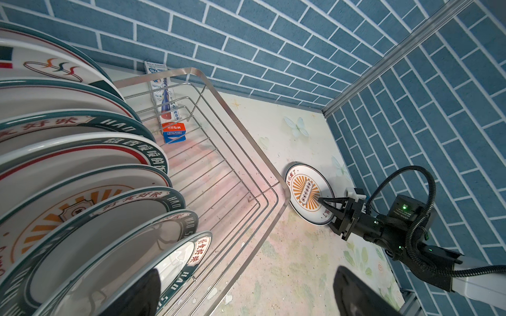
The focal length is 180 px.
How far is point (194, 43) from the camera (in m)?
0.41
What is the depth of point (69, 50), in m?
0.18
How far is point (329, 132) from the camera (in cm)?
75.7
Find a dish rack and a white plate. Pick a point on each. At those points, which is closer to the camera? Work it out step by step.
Dish rack: at (229, 182), depth: about 42.3 cm
White plate: at (308, 184), depth: about 53.8 cm
Comparison: 42.3 < 53.8
Closer: dish rack
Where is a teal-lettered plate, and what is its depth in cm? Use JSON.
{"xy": [34, 132], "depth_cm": 14.1}
